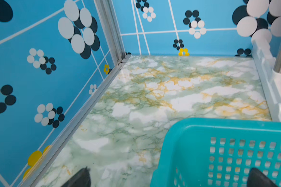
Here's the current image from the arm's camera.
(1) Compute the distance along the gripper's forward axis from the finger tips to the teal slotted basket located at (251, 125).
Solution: 8.0 centimetres
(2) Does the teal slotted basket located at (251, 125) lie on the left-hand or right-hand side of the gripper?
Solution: right
